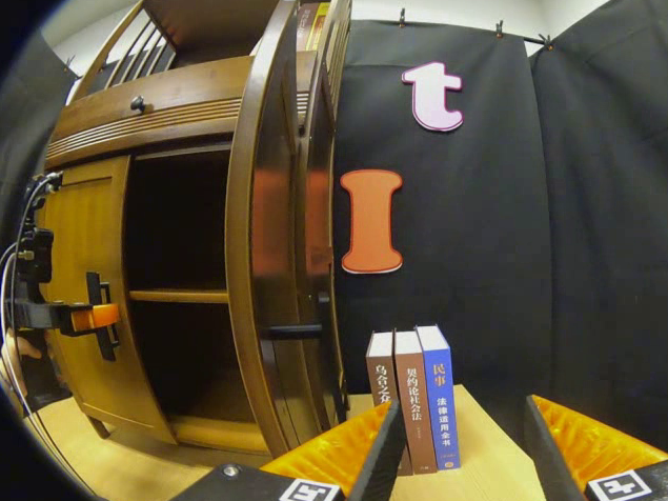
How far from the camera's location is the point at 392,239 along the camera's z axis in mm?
954

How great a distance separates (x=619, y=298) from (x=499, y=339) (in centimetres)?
40.1

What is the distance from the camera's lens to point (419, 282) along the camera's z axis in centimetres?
94.8

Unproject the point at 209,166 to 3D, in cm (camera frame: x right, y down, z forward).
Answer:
(-23.6, -16.2, 57.0)

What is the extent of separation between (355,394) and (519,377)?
1.751 feet

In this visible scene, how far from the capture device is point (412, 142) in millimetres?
953

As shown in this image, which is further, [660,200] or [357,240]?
[357,240]

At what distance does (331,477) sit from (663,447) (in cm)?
92.1

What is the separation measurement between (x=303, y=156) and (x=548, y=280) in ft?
2.882

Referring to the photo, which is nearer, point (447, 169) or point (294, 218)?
point (294, 218)

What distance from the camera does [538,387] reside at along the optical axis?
88.4 centimetres

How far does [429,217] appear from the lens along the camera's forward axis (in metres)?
0.944

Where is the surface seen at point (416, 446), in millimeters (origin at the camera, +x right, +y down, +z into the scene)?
(108, 380, 476)

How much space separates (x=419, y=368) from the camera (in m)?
0.467

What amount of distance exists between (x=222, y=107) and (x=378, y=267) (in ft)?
2.170

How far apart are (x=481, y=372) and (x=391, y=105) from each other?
996 millimetres

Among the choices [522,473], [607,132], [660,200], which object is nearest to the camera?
[522,473]

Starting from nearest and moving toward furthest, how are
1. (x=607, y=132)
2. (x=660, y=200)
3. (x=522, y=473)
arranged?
(x=522, y=473), (x=660, y=200), (x=607, y=132)

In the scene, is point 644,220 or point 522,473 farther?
point 644,220

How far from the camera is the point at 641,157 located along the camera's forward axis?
0.535 meters

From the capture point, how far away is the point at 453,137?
37.09 inches

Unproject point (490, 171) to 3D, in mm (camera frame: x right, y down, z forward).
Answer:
(470, -284, 928)

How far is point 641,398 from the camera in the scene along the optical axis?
1.626ft
